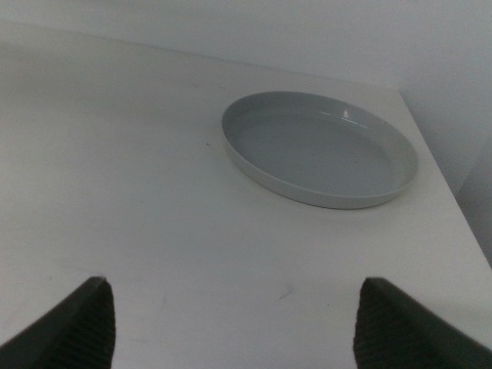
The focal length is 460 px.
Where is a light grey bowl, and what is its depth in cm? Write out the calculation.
Location: (313, 147)
Opposite edges: (223, 129), (415, 172)
Size in pixels = √((415 - 223)² + (172 - 129)²) = 197 px
Physical size ≈ 17.9 cm
Distance = focal length · physical size / size in pixels = 460 · 17.9 / 197 = 41.8 cm
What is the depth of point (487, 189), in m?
0.61
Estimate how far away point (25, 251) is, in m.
0.29
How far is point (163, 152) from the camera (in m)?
0.41
